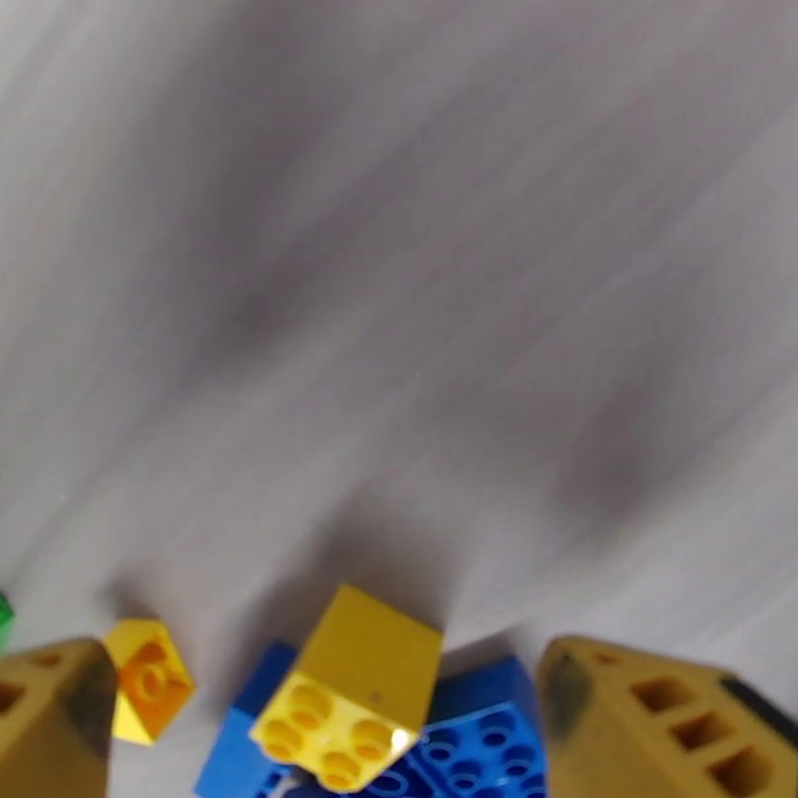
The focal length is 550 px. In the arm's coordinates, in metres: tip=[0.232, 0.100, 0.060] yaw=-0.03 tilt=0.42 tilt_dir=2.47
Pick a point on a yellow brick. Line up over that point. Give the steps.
Yellow brick: pixel (351, 689)
Where the gripper would land: (404, 562)
Gap right in the image ~ -0.003 m
Gap up in the image ~ -0.014 m
Image right, in the arm's axes = (cos(yaw), sin(yaw)) = (cos(-0.03), sin(-0.03)) = (1.000, -0.030)
Image up, in the arm's axes = (-sin(yaw), cos(yaw)) = (0.030, 1.000)
Move = gap right * image right + gap up * image up = -0.003 * (1.000, -0.030) + (-0.014) * (0.030, 1.000) = (-0.003, -0.014) m
Target = tip + move = (0.232, 0.100) + (-0.003, -0.014) = (0.229, 0.086) m
Length of the move = sqrt((-0.003)**2 + (-0.014)**2) = 0.014 m
Already lined up (within 0.02 m)? 0.014 < 0.02, so yes
